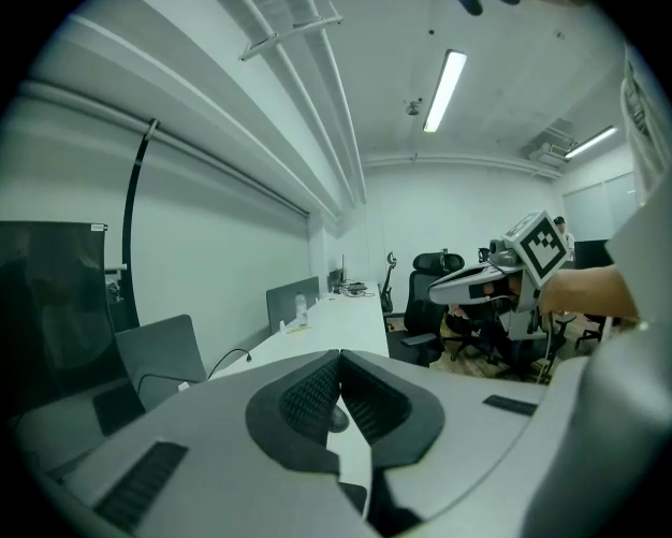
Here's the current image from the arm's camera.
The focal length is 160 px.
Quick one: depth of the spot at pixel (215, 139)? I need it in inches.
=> 22.8 in.
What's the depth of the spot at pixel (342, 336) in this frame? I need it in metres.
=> 0.789 m.
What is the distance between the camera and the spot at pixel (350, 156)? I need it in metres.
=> 1.217 m.
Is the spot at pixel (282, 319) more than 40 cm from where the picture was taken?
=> Yep.
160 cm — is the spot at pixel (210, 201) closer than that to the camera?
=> Yep.
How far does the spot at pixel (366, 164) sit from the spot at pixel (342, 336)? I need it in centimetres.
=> 280.5 cm.
